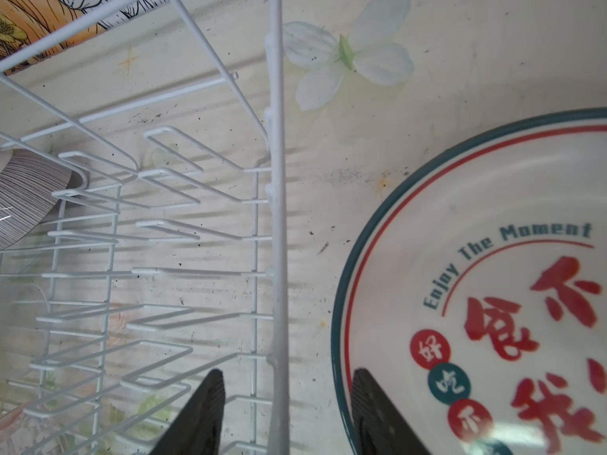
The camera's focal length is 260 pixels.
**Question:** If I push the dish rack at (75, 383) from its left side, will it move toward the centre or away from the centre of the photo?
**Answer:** toward the centre

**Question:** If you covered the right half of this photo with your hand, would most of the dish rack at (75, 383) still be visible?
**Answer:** yes

